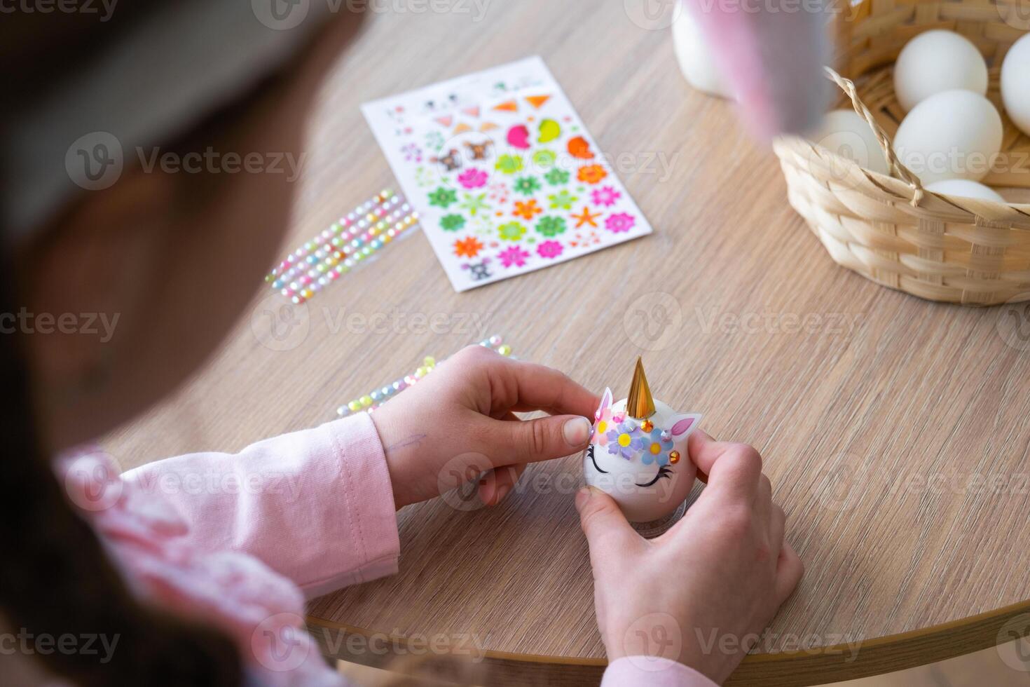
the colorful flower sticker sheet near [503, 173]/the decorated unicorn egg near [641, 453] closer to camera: The decorated unicorn egg.
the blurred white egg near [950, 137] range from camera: 69.4cm.
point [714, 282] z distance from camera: 69.6cm.
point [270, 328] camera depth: 69.5cm.
